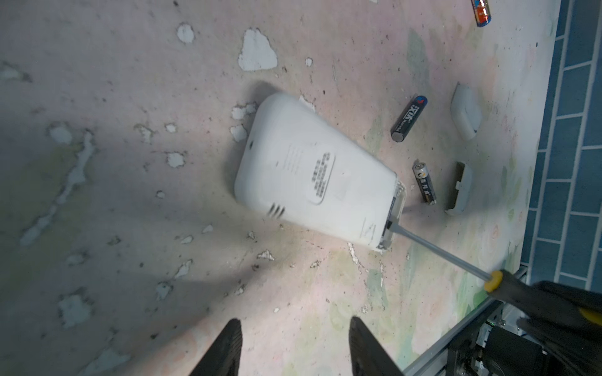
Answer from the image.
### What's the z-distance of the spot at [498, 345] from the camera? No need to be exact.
12 in

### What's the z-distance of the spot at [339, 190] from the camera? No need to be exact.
5 in

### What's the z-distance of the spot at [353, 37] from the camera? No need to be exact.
5 in

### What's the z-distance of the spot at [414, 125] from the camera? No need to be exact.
7 in

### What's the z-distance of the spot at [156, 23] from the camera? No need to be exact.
3 in

